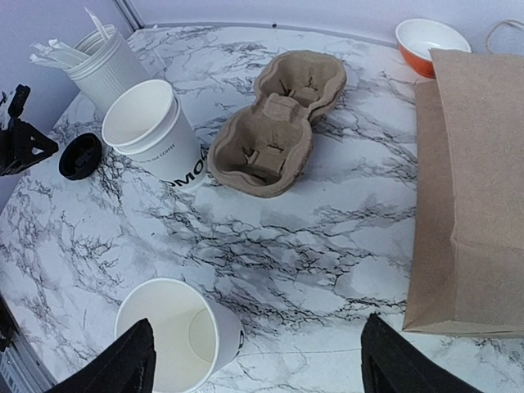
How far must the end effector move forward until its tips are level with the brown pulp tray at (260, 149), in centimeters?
27.0 cm
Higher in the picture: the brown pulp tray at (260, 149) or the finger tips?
the brown pulp tray at (260, 149)
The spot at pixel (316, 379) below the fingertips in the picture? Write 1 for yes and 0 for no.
1
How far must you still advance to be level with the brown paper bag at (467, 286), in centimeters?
3.3 cm
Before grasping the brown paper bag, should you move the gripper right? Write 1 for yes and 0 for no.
1
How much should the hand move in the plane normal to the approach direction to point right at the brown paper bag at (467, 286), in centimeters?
13.0 cm to the right / 2.3 cm down
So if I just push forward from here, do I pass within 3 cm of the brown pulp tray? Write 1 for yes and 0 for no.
1
